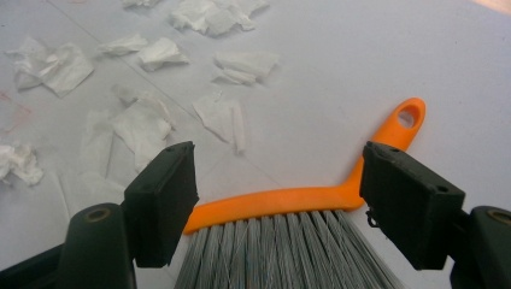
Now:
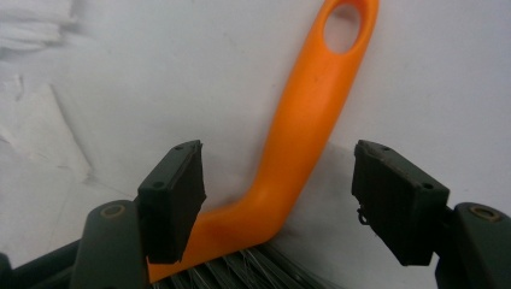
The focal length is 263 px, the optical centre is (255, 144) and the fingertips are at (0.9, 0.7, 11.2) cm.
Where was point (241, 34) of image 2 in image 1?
[348, 110]
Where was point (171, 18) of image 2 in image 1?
[313, 92]
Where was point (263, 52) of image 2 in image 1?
[358, 121]
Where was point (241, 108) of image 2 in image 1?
[341, 144]
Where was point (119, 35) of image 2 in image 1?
[282, 90]
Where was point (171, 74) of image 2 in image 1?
[305, 116]
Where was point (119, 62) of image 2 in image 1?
[278, 102]
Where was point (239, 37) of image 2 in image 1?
[347, 111]
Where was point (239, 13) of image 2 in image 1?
[349, 101]
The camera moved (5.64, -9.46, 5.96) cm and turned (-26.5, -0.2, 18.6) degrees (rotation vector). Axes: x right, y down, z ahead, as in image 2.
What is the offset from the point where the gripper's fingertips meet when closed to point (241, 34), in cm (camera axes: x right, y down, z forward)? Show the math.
In image 1: (348, 110)
Lens distortion: small
Corrected for the turn = (348, 110) rotated by (26.5, 0.2, -18.6) degrees = (328, -69)
Disparity in y = -69 - 34 = -103 px
Pixels from centre = -69 - 144 = -213 px
Depth = (focal length × move down - pixels from centre × move ahead) / disparity = (263 × (-9.46) - (-213) × 5.96) / (-103) = (-2487.98 - (-1269.48)) / (-103) = -1218.5 / (-103) = 11.8 cm
Right of the camera = (x - centre x) × depth / focal length = (241 - 255) × 11.8 / 263 = -0.6 cm
Down from the camera = (y - centre y) × depth / focal length = (34 - 144) × 11.8 / 263 = -4.9 cm
From the fingertips = (right, down, depth) - fingertips = (-0.6, -4.9, 11.8) - (0.9, 0.7, 11.2) = (-1.5, -5.6, 0.6) cm
Is that point where the fingertips would close? no
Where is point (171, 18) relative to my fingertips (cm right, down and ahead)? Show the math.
In image 1: (313, 92)
Lens distortion: small
Corrected for the turn = (313, 92) rotated by (26.5, 0.2, -18.6) degrees = (281, -80)
Disparity in x = 281 - 171 = 110 px
Pixels from centre = 281 - 255 = 26 px
Depth = (focal length × move right - pixels from centre × move ahead) / disparity = (263 × 5.64 - 26 × 5.96) / 110 = (1483.32 - 154.96) / 110 = 1328.36 / 110 = 12.1 cm
Right of the camera = (x - centre x) × depth / focal length = (171 - 255) × 12.1 / 263 = -3.9 cm
Down from the camera = (y - centre y) × depth / focal length = (18 - 144) × 12.1 / 263 = -5.8 cm
From the fingertips = (right, down, depth) - fingertips = (-3.9, -5.8, 12.1) - (0.9, 0.7, 11.2) = (-4.8, -6.5, 0.9) cm
Is that point where the fingertips would close? no
